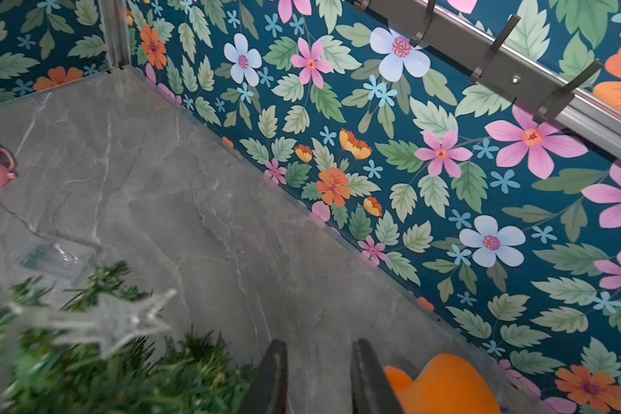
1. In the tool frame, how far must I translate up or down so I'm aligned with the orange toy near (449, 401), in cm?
down 33.8 centimetres
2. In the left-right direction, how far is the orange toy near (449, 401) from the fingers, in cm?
right 17.3 centimetres
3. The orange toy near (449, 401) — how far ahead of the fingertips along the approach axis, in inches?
around 7.4 inches
